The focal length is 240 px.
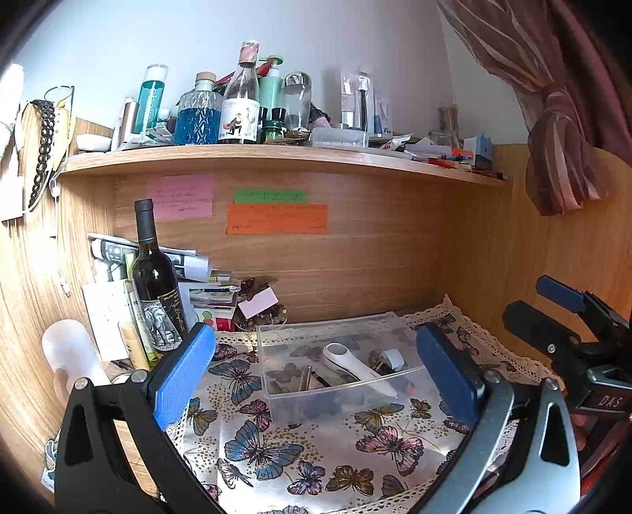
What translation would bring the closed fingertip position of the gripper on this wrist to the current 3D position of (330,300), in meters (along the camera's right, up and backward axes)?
(0.034, -0.070, -0.431)

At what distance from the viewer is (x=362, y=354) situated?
0.430 metres

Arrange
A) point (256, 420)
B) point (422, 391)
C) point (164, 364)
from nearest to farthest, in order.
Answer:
point (164, 364), point (256, 420), point (422, 391)

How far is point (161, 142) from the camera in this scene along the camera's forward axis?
9.42 inches

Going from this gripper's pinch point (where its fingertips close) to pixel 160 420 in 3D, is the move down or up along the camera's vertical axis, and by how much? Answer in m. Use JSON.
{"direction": "down", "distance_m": 0.018}

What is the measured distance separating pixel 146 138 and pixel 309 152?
213mm

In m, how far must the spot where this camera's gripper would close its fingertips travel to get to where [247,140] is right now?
0.236

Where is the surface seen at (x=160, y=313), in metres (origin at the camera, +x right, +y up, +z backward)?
(-0.216, -0.080, -0.281)

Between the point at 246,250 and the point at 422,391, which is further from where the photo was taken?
the point at 246,250

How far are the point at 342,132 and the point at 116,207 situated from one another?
474 mm

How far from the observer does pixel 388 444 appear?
0.773 feet

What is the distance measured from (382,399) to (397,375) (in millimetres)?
59

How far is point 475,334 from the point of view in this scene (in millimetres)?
446

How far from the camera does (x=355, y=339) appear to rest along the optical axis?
0.475m

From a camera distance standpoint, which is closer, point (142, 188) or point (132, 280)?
point (132, 280)

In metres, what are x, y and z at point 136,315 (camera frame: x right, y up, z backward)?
(-0.290, -0.097, -0.304)

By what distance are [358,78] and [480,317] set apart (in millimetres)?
574

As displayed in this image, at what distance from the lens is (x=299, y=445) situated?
237 millimetres

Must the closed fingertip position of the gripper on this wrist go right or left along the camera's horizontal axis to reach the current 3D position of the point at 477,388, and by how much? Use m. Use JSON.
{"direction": "right", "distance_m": 0.053}

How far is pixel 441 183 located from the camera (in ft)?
1.793

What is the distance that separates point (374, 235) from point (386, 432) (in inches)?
16.10

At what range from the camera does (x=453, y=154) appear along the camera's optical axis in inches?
13.13

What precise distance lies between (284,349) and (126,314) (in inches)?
11.83

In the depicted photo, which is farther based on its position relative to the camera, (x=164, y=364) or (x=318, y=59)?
(x=318, y=59)

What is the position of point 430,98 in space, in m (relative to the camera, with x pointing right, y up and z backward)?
(0.306, 0.419, -0.496)

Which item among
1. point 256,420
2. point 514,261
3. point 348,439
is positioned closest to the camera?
point 348,439

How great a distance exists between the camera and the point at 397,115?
19.41 inches
